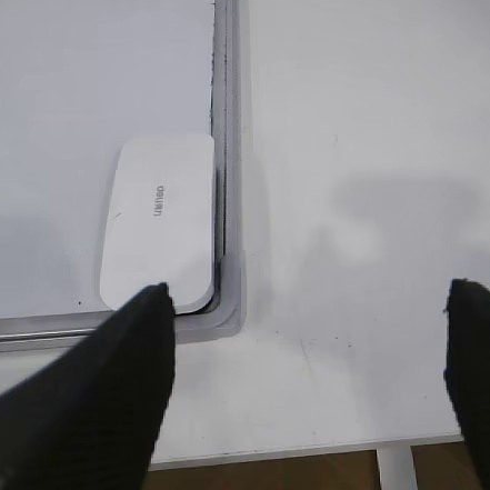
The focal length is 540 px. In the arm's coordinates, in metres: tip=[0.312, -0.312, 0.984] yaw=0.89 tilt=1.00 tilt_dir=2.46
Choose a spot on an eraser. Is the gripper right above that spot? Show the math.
Eraser: pixel (163, 218)
Spot straight below the gripper: (304, 455)
Offset right in the image ≈ -0.081 m
Offset up in the image ≈ 0.122 m
Image right, in the arm's axes = (cos(yaw), sin(yaw)) = (cos(0.89), sin(0.89)) = (0.629, 0.777)
Image up, in the arm's axes = (-sin(yaw), cos(yaw)) = (-0.777, 0.629)
Move = offset right × image right + offset up × image up = -0.081 × (0.629, 0.777) + 0.122 × (-0.777, 0.629) = (-0.146, 0.014) m
Goal = tip + move = (0.312, -0.312) + (-0.146, 0.014) = (0.166, -0.298) m
Length of the move = √((-0.146)² + 0.014²) = 0.147 m
Lined up (within 0.02 m)? 0.147 ≥ 0.02, so no
